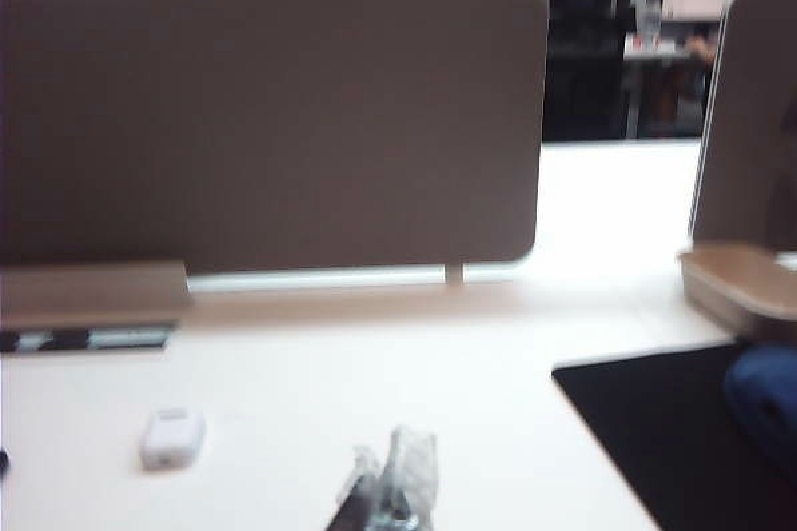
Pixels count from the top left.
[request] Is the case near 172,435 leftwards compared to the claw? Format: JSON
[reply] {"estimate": true}
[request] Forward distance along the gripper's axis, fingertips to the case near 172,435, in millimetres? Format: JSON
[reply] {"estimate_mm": 270}
